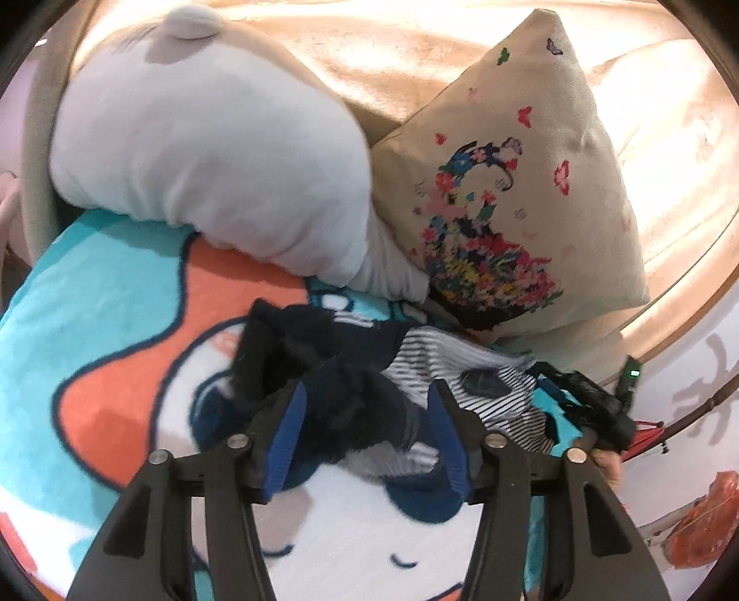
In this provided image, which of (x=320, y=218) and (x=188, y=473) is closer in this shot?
(x=188, y=473)

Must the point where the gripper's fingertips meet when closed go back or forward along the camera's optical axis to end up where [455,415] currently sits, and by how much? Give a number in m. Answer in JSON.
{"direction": "back", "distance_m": 0.042}

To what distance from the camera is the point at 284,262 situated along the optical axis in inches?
9.86

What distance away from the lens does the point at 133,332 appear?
0.164 metres

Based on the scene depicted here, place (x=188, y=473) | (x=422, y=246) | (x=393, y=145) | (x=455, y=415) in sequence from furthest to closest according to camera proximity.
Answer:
(x=422, y=246)
(x=393, y=145)
(x=455, y=415)
(x=188, y=473)

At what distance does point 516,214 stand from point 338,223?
142mm

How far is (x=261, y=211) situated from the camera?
18.6cm

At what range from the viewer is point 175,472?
0.060 meters

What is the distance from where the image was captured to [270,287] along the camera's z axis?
264mm

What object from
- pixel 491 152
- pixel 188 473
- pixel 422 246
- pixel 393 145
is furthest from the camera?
pixel 422 246

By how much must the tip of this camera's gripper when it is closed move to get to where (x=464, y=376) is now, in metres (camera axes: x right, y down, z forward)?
(0.111, 0.040, 0.176)

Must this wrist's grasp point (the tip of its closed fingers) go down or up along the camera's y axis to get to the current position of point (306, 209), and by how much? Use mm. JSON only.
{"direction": "up", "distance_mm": 108}

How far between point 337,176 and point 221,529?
20.5 cm

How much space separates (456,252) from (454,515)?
261 millimetres

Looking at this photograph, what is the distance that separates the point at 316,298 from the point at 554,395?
1.193ft

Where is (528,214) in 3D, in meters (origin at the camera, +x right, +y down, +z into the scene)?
(0.127, -0.076, 0.190)

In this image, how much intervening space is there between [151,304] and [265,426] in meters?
0.184

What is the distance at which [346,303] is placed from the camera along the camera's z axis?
0.304 metres

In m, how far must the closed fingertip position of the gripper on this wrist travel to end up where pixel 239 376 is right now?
0.116

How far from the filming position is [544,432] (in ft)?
1.155

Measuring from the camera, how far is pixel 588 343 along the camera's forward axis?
1.348 feet

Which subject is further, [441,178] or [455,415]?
[441,178]

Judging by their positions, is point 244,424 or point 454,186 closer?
point 244,424

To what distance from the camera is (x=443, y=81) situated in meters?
0.202

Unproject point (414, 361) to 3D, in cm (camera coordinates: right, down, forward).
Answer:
(4.6, 5.0, 27.4)

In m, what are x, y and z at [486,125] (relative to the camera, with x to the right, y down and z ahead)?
(0.084, -0.131, 0.157)

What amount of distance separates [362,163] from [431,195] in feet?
0.211
